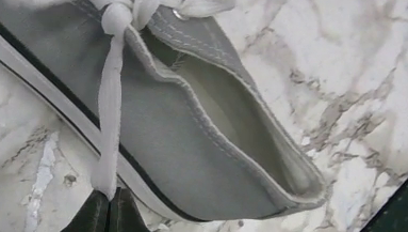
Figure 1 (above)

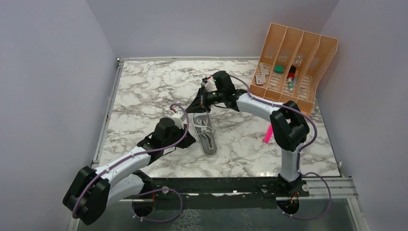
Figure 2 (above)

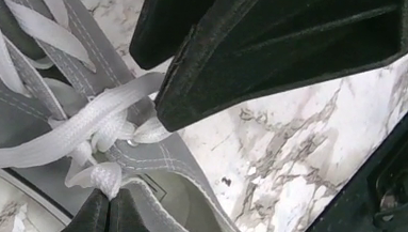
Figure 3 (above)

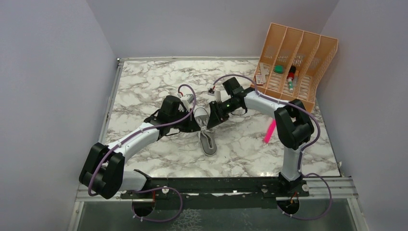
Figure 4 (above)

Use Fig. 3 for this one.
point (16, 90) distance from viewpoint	16.3 cm
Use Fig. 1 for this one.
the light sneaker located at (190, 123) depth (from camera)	18.8 cm
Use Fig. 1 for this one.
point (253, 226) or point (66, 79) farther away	point (253, 226)
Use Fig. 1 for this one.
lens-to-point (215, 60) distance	17.3 cm
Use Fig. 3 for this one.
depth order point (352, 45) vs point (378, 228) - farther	point (378, 228)
